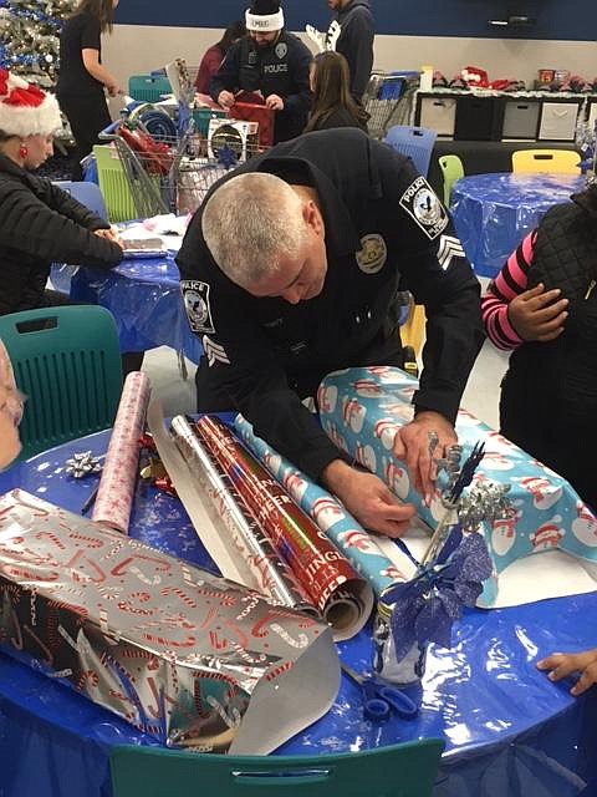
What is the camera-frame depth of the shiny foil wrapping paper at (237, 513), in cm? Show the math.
Opposite edges: (171, 420), (297, 611)
Physical size parallel to the image plane ≈ 35.7 cm
Size in pixels = √((297 - 171)² + (611 - 420)²) = 229 px
Focal length ≈ 850 px
Distance from the camera = focal length · physical size / size in pixels = 850 · 35.7 / 229 = 132.5 cm
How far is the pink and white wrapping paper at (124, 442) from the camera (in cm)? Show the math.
Opposite edges: (134, 371), (109, 527)
Physical size parallel to the image plane ≈ 28.4 cm
Size in pixels = √((134 - 109)² + (527 - 371)²) = 158 px
Distance from the camera = focal length · physical size / size in pixels = 850 · 28.4 / 158 = 152.8 cm
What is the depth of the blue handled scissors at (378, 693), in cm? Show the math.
Opposite edges: (341, 671), (418, 707)
Physical size parallel to the image plane ≈ 10.5 cm
Size in pixels = √((418 - 341)² + (707 - 671)²) = 85 px
Distance from the camera = focal length · physical size / size in pixels = 850 · 10.5 / 85 = 105.0 cm
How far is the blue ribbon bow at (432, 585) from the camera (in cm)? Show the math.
Opposite edges: (393, 641), (488, 550)
Physical size parallel to the image plane ≈ 15.4 cm
Size in pixels = √((488 - 393)² + (641 - 550)²) = 132 px
Distance from the camera = focal length · physical size / size in pixels = 850 · 15.4 / 132 = 99.2 cm
